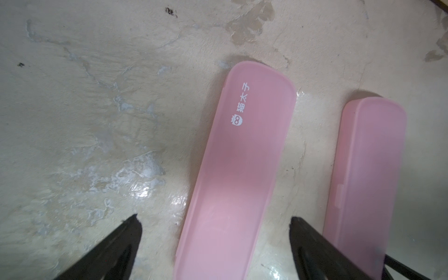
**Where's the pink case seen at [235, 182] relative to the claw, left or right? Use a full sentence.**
Measured against the claw, the pink case seen at [235, 182] lies right.

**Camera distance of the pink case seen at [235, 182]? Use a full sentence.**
Along the camera's viewing axis, the pink case seen at [235, 182] is 5.8 inches out.

